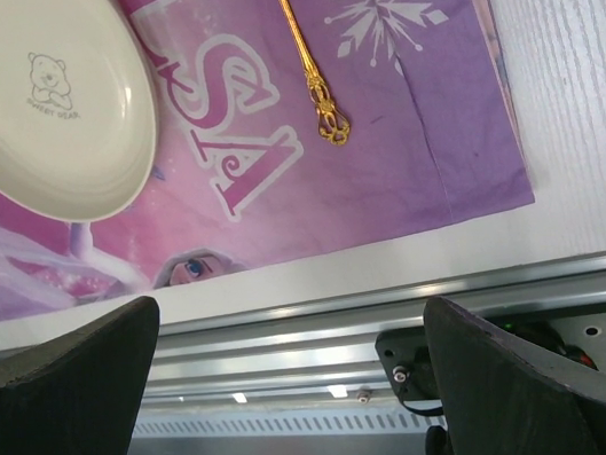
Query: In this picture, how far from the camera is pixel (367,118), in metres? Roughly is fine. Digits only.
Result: 0.28
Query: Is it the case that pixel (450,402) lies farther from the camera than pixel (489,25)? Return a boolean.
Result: False
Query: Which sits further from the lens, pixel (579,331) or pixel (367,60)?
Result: pixel (579,331)
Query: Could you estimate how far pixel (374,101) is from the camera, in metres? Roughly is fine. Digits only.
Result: 0.27
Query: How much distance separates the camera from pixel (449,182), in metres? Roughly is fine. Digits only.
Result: 0.28
